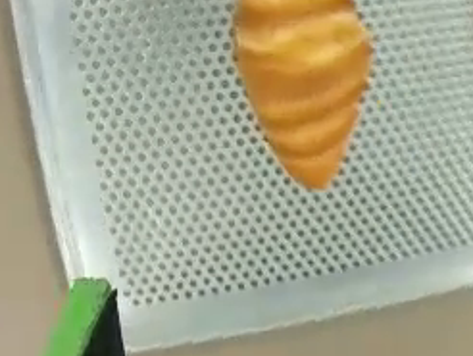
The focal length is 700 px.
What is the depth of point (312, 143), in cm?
36.6
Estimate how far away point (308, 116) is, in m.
0.36
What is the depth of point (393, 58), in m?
0.40
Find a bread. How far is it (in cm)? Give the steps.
Location: (300, 35)
Edge pixels: (241, 76), (363, 23)
Size in pixels = sqrt((363 - 241)^2 + (76 - 23)^2) = 133 px
Real size: about 6.8 cm
Distance = focal length * real size / size in pixels = 700 * 6.8 / 133 = 35.8 cm
